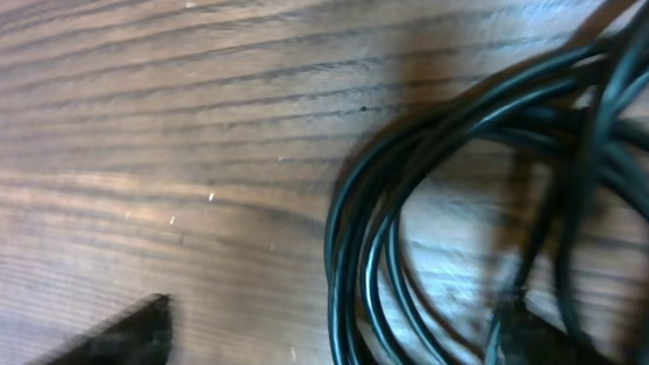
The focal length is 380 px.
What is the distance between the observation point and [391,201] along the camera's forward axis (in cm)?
10.7

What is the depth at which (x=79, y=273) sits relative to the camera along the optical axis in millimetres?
157

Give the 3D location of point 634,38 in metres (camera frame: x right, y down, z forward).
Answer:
(0.069, -0.032, 0.081)

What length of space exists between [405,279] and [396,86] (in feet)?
0.195

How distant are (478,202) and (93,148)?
0.130 m

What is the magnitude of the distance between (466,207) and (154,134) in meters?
0.102

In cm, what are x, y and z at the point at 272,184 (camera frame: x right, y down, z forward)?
(-1.6, 0.1, 12.1)

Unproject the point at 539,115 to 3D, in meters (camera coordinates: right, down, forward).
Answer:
(0.054, -0.017, 0.092)

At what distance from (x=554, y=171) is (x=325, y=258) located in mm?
71

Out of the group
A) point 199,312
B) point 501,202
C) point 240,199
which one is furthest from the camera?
point 199,312

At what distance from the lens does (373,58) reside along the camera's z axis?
10.1cm

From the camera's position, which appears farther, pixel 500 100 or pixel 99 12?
pixel 99 12

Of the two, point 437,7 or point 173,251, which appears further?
point 173,251

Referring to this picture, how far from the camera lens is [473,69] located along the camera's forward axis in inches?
3.75

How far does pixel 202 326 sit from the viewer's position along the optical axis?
0.148m

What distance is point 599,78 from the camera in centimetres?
8.5

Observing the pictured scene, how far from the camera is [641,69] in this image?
83 millimetres

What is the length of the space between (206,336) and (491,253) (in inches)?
4.36

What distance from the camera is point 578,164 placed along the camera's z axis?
92 mm

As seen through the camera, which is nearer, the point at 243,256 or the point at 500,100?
the point at 500,100

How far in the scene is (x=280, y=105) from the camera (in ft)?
0.368

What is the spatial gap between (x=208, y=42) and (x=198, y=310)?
0.098 meters

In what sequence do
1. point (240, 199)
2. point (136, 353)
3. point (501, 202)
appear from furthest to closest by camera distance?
point (240, 199), point (501, 202), point (136, 353)
